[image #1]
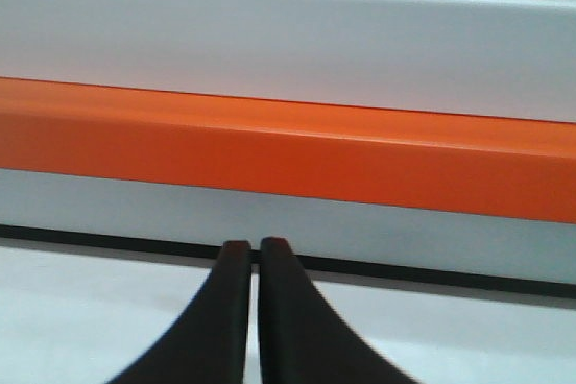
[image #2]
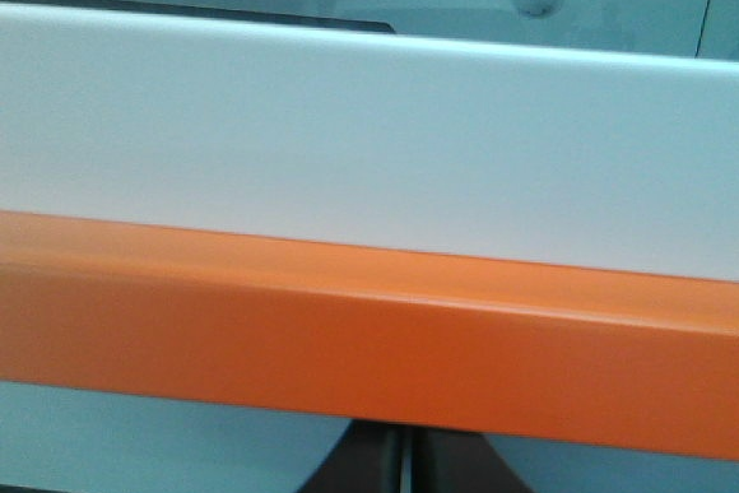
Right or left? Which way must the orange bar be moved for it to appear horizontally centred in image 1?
left

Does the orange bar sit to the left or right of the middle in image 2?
right

